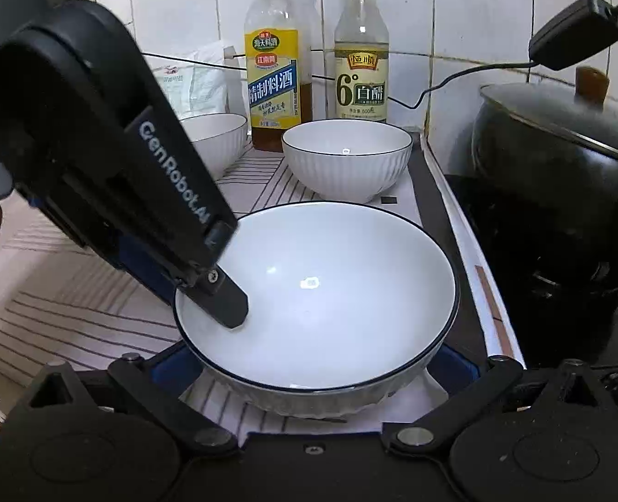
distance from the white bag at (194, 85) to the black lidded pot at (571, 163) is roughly 45 cm
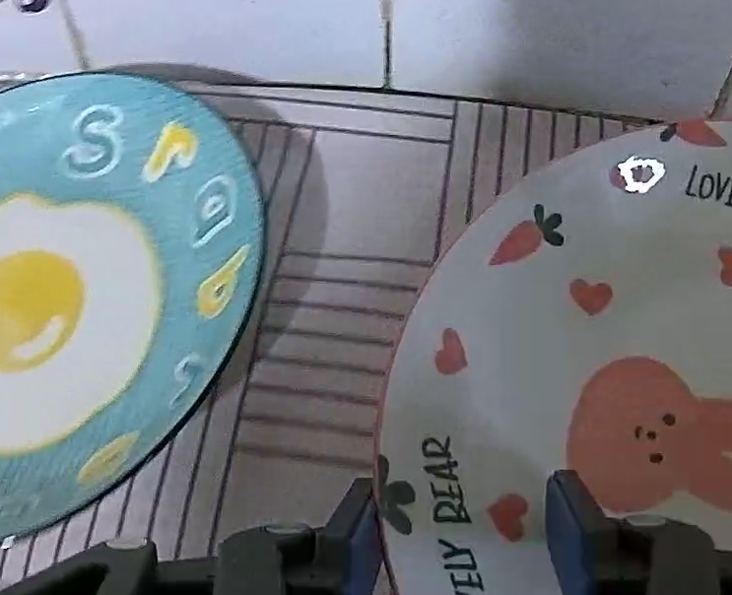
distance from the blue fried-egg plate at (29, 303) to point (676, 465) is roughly 22 cm
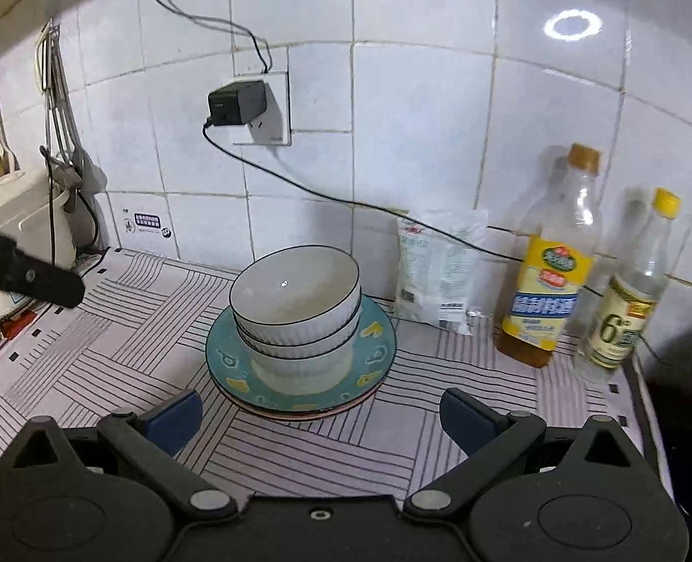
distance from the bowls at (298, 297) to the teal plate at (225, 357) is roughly 12 cm
